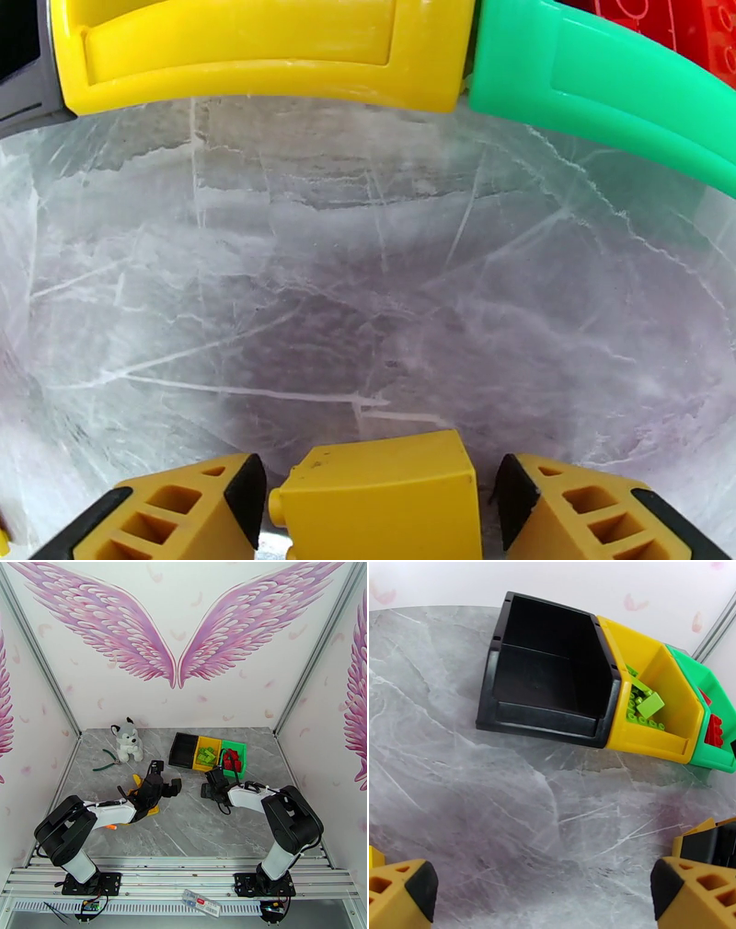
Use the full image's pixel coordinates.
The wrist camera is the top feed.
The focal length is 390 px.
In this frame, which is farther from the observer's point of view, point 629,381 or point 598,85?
point 629,381

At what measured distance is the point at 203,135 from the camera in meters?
0.11

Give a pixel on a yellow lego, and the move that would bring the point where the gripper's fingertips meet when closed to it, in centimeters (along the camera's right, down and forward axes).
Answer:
[377, 497], offset (-0.2, -0.9, -2.6)

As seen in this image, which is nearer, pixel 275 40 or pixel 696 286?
pixel 275 40

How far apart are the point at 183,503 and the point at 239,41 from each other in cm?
10.3

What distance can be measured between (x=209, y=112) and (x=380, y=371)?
3.86 inches

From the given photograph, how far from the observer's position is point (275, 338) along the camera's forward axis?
0.331 feet

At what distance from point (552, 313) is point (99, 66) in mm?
145

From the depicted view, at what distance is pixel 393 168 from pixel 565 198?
49 mm

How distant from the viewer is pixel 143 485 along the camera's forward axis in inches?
2.54

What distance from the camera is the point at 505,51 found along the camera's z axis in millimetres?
61

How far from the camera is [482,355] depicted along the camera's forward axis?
96 mm

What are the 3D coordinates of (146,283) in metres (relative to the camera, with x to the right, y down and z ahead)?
(-0.073, 0.000, 0.106)

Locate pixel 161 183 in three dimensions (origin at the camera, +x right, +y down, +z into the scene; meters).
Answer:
(-0.071, -0.033, 0.110)

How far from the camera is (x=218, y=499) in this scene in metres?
0.07

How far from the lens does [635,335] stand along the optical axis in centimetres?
9.3

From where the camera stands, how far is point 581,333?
0.310 feet
